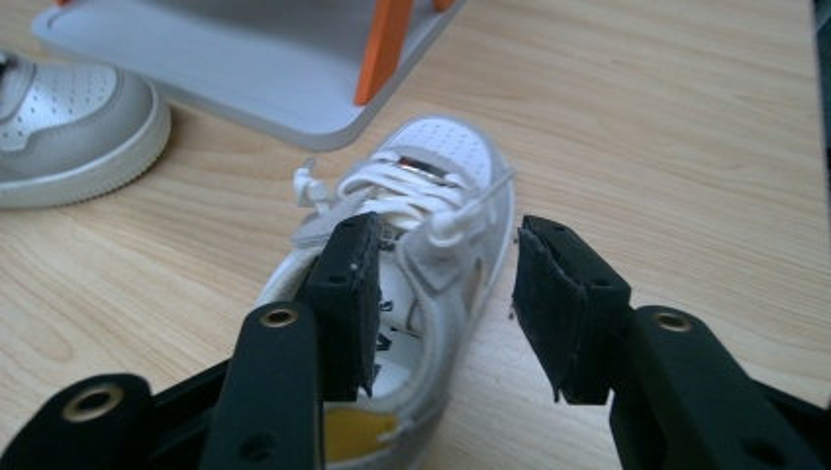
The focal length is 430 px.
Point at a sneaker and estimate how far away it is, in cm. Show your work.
Location: (85, 114)
Endpoints: (85, 65), (85, 198)
Apparent size = 198 - 65 = 133 px
Real size ≈ 6.4 cm
Depth = focal length · real size / apparent size = 430 · 6.4 / 133 = 20.7 cm
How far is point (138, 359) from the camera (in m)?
0.167
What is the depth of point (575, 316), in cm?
7.6
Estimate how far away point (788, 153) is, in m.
0.232
